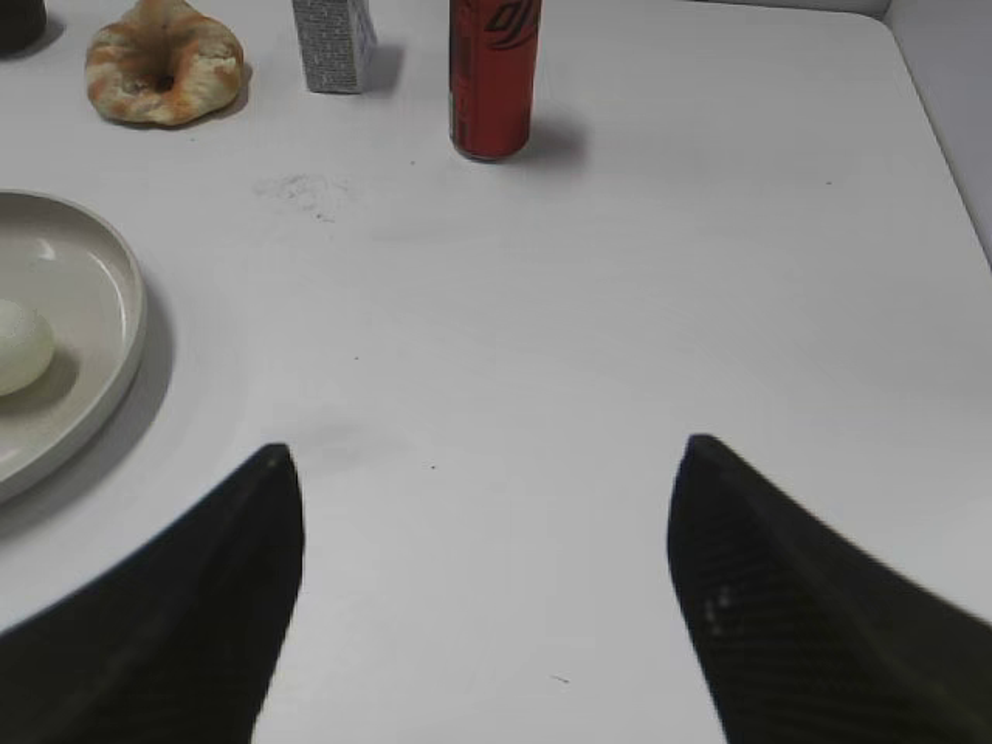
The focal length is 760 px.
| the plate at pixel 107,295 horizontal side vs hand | left |
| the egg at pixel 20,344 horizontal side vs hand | left |
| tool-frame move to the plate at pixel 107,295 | left 212 mm, down 81 mm, forward 313 mm |
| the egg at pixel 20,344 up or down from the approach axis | down |
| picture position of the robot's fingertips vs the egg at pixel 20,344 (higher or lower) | lower |
